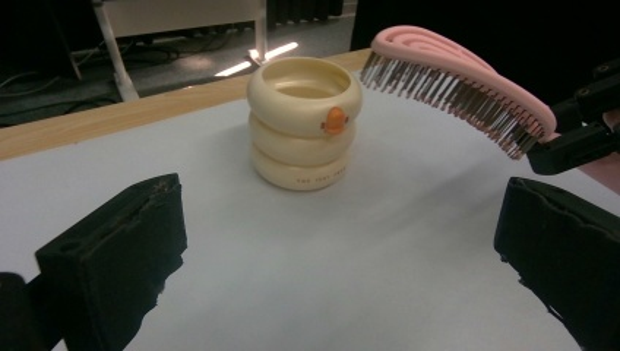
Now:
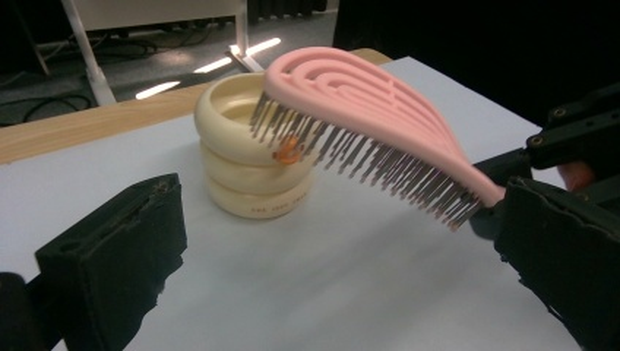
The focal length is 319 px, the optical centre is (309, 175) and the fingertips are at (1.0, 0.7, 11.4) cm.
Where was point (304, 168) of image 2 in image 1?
[345, 143]
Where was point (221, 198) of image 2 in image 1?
[268, 171]
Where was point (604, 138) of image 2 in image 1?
out of view
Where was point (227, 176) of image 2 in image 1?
[276, 148]
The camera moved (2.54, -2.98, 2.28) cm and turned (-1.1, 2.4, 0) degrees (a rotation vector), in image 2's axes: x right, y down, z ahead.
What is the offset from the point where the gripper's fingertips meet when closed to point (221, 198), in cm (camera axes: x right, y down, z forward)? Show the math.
Match in image 1: (268, 171)
Lens distortion: small
Corrected for the turn = (268, 171) rotated by (1.1, -2.4, 0) degrees = (254, 165)
Shift in x = 254 - 221 = 33 px
Pixels from centre = 254 - 309 = -55 px
Depth = (focal length · move right - pixels from centre · move ahead) / shift = (319 · 2.54 - (-55) · 2.28) / 33 = (810.26 - (-125.4)) / 33 = 935.66 / 33 = 28.4 cm
Right of the camera = (x - centre x) · depth / focal length = (221 - 309) · 28.4 / 319 = -7.8 cm
Down from the camera = (y - centre y) · depth / focal length = (198 - 175) · 28.4 / 319 = 2.0 cm
Offset = (right, down, depth) - fingertips = (-7.8, 2.0, 28.4) - (1.0, 0.7, 11.4) = (-8.8, 1.3, 17.0) cm
Between the fingers? no
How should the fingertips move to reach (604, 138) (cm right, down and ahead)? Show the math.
Match in image 1: out of view, so can't triangulate
Estimated depth ≈ 16.1 cm
Right of the camera ≈ 15.1 cm
Down from the camera ≈ -1.9 cm
Offset = (right, down, depth) - fingertips = (15.1, -1.9, 16.1) - (1.0, 0.7, 11.4) = (14.1, -2.6, 4.7) cm
Between the fingers? no
